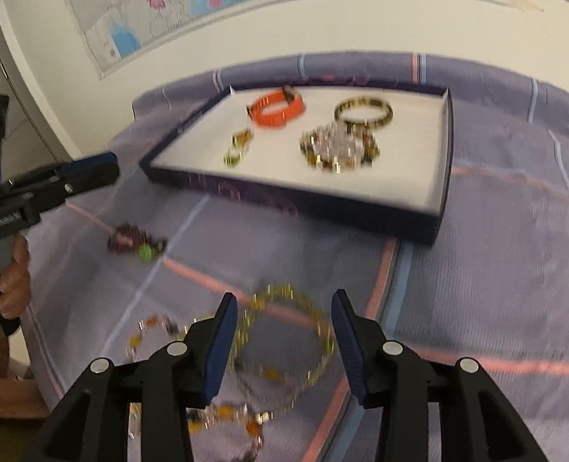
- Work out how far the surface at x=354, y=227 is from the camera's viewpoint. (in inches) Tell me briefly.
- In this image, the depth of the surface at x=354, y=227 is roughly 6.6 in.
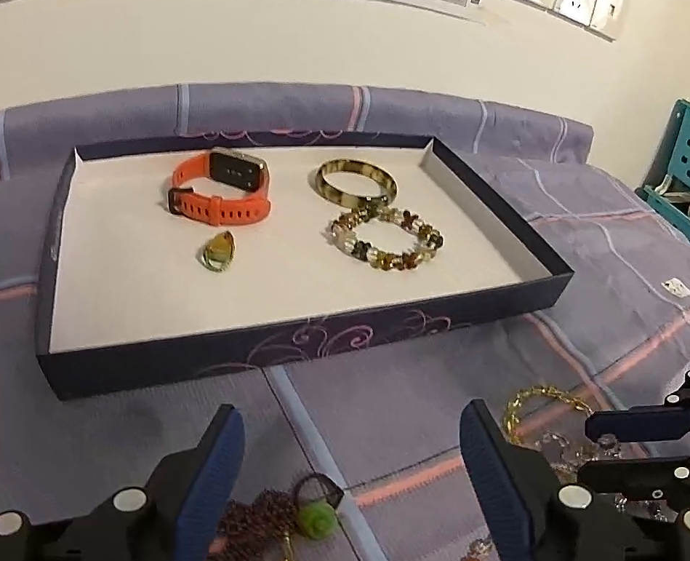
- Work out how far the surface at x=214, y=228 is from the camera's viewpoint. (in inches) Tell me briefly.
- In this image, the depth of the surface at x=214, y=228 is roughly 10.5 in.
